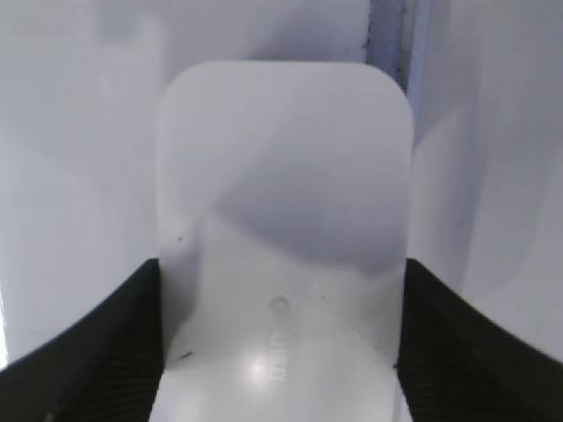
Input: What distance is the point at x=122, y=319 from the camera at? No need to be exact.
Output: ~9 cm
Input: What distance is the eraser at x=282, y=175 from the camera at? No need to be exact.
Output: ~10 cm
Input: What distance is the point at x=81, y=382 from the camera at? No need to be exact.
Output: ~7 cm
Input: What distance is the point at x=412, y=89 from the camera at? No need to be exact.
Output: ~14 cm
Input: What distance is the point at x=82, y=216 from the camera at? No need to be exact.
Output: ~15 cm
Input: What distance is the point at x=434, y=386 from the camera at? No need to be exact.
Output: ~9 cm
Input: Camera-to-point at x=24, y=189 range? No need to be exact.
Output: ~15 cm
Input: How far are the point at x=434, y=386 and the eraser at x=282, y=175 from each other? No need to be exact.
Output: ~6 cm
